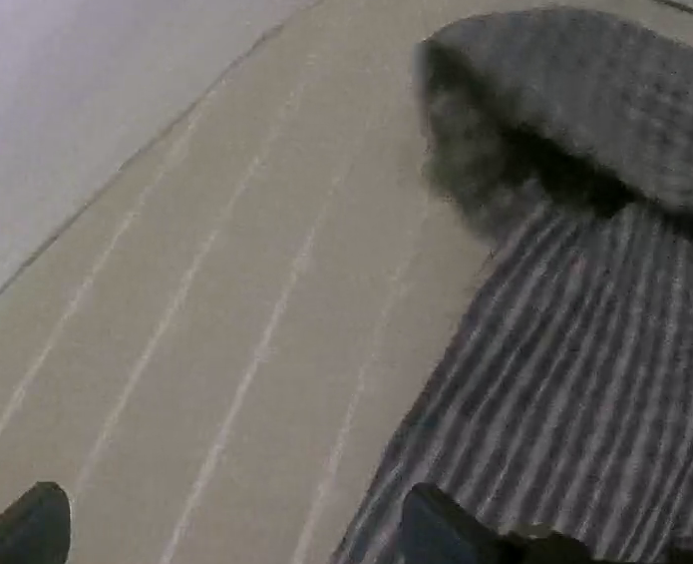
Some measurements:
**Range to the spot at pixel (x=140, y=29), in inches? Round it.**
Looks like 16 in.

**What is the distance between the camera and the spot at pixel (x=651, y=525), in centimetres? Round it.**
Its depth is about 22 cm.

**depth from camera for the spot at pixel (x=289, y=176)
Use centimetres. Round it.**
About 33 cm from the camera.

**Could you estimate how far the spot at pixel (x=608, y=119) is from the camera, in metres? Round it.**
Estimated at 0.31 m.

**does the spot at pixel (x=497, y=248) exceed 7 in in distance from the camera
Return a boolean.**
True

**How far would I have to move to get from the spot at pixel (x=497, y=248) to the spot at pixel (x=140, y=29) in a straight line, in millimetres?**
approx 246 mm

